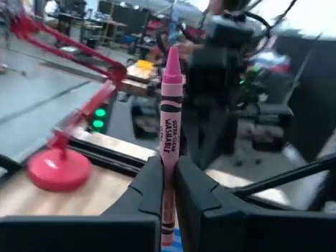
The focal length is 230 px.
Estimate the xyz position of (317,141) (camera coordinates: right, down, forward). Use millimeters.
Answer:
(2052, 220, 3399)

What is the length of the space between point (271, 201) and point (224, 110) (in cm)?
54.8

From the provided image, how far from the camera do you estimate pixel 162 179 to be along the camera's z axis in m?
0.08

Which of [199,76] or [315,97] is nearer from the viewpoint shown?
[199,76]

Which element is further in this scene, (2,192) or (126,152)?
(126,152)

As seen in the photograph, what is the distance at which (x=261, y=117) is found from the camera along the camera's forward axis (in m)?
0.28

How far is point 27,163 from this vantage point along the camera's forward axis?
21.16 inches

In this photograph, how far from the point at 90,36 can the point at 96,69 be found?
17.107 feet

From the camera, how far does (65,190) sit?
1.672 ft

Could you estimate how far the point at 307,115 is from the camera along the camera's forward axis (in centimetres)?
365.2

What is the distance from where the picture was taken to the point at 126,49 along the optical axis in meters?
5.18

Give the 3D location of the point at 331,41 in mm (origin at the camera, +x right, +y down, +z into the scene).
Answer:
(2337, -1213, 3567)

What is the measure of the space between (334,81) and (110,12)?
4263 mm

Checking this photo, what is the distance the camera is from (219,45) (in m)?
0.31

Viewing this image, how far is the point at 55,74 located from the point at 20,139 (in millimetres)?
2655

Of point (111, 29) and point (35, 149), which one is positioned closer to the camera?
point (35, 149)

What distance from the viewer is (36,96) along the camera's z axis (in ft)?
10.52
